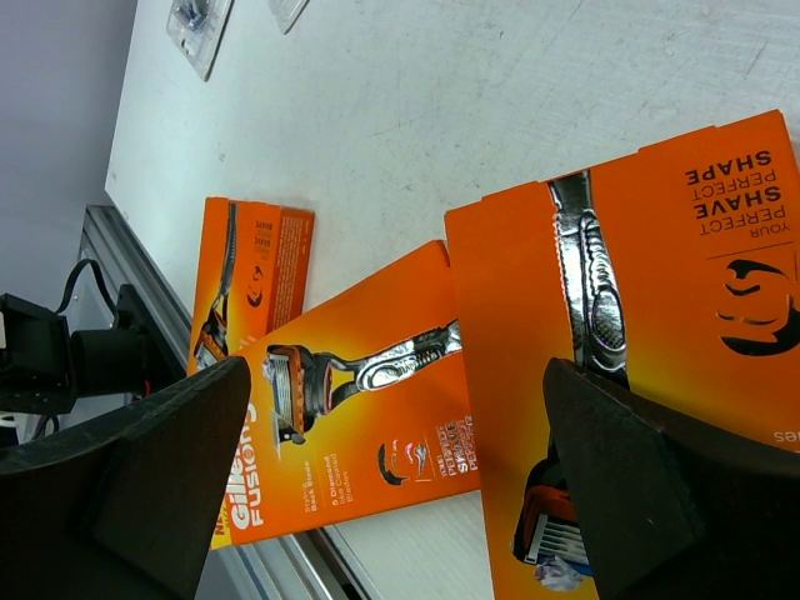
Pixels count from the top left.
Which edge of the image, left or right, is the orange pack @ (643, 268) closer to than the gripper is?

right

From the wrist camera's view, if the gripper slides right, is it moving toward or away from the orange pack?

toward

